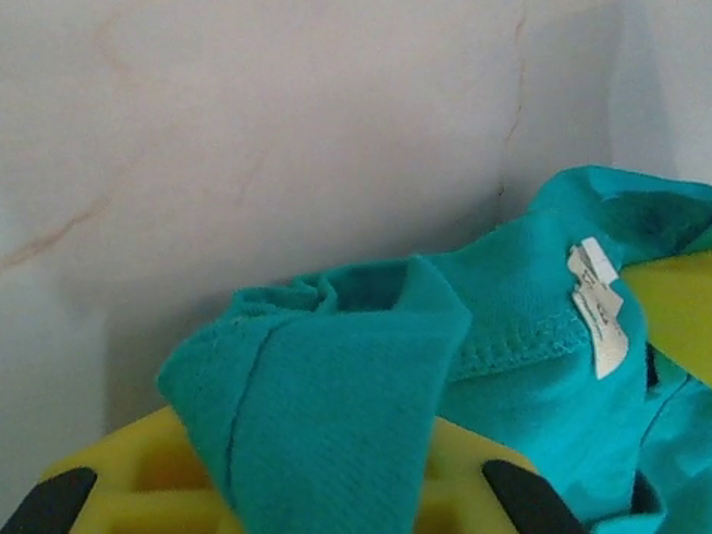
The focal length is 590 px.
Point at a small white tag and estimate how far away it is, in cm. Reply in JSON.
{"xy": [597, 307], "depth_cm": 12.4}
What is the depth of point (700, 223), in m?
0.157
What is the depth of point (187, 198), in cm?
10.6
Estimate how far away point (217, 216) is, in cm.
11.0
